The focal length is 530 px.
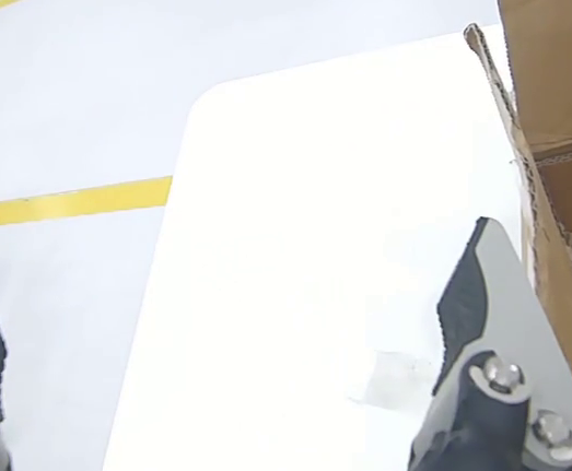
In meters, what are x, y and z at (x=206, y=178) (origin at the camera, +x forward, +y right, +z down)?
(0.616, -0.094, -0.067)

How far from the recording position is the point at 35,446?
3.992 ft

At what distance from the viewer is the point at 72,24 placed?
211.6 centimetres

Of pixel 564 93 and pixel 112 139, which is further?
pixel 112 139

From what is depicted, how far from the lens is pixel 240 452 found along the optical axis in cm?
45.3

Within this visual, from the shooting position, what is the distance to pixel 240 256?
54.9 centimetres

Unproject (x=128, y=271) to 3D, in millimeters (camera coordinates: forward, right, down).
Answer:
(1374, -420, 98)

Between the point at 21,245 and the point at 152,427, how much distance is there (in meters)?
1.289

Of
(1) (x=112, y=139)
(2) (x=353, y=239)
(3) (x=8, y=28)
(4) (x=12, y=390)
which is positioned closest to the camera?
(2) (x=353, y=239)

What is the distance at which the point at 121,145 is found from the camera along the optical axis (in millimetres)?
1625

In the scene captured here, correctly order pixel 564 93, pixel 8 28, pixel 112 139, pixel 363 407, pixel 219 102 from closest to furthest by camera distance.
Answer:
1. pixel 564 93
2. pixel 363 407
3. pixel 219 102
4. pixel 112 139
5. pixel 8 28

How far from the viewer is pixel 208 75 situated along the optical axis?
1.641 m

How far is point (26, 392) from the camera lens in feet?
4.250

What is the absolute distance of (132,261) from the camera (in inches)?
54.48

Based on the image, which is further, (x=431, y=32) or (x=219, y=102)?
(x=431, y=32)

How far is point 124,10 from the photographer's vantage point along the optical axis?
2020 mm

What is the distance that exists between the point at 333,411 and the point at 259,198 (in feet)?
0.768

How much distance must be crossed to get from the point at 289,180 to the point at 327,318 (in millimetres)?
162

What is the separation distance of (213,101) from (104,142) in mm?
1117

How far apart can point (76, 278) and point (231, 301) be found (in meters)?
1.047

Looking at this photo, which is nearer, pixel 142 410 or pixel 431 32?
pixel 142 410

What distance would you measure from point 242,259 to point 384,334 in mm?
162

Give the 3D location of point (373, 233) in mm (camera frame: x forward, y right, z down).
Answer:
(512, 81, -3)
